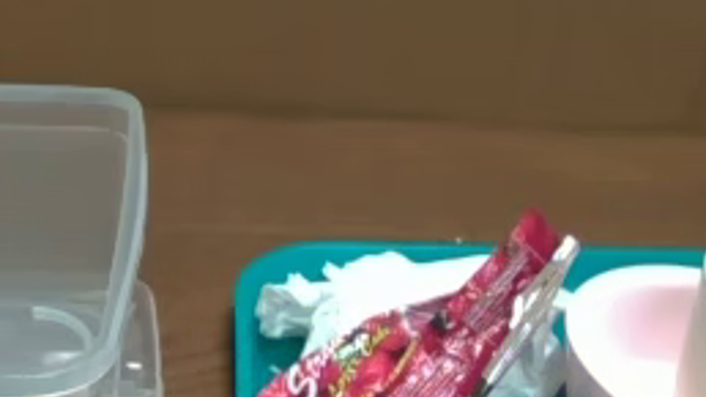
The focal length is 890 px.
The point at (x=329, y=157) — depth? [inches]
22.3
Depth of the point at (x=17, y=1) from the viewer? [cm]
56.6
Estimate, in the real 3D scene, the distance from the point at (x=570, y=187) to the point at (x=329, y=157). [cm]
14.8
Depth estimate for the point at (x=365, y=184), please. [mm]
540
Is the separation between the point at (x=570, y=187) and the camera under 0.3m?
No
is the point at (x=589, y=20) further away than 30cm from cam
Yes
